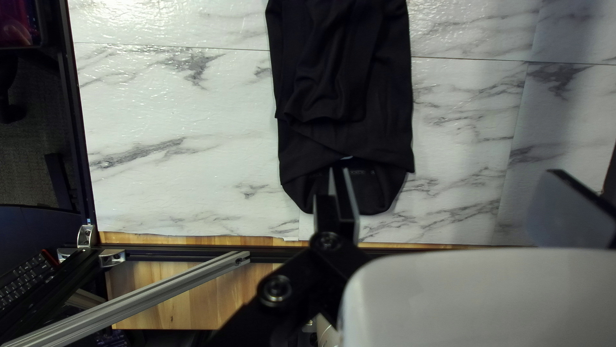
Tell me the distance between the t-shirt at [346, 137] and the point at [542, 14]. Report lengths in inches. 12.1 in
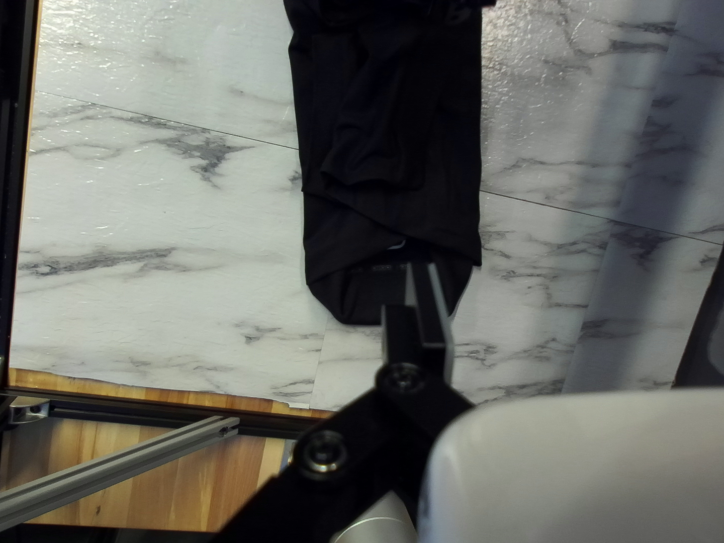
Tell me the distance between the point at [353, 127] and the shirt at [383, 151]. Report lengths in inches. 1.5 in
